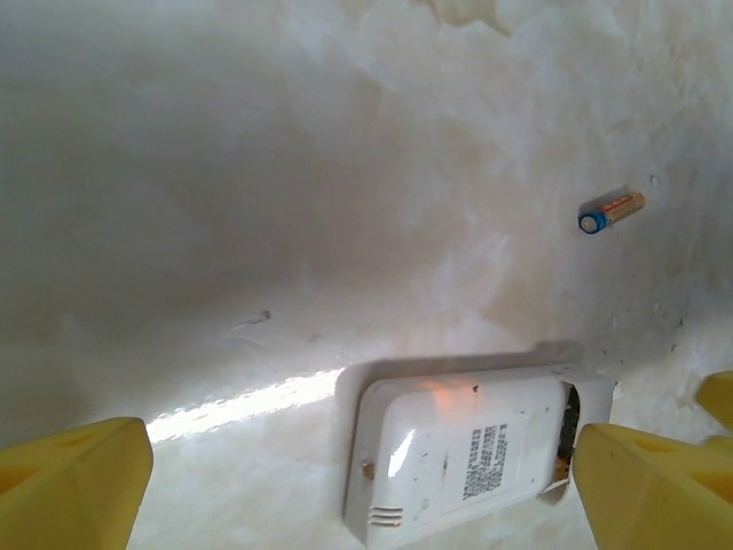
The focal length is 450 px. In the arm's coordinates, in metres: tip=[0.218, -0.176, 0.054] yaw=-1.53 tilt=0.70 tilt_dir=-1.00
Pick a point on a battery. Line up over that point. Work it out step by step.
Battery: pixel (593, 220)
Spot straight below the gripper: (273, 383)
Gap right in the image ≈ 0.149 m
Gap up in the image ≈ 0.048 m
Image right, in the arm's axes = (cos(yaw), sin(yaw)) = (cos(-1.53), sin(-1.53)) = (0.041, -0.999)
Image up, in the arm's axes = (-sin(yaw), cos(yaw)) = (0.999, 0.041)
Move = gap right × image right + gap up × image up = 0.149 × (0.041, -0.999) + 0.048 × (0.999, 0.041) = (0.054, -0.147) m
Target = tip + move = (0.218, -0.176) + (0.054, -0.147) = (0.272, -0.323) m
Distance to move = √(0.054² + (-0.147)²) = 0.157 m
Lined up to begin with (within 0.02 m)? 0.157 ≥ 0.02, so no
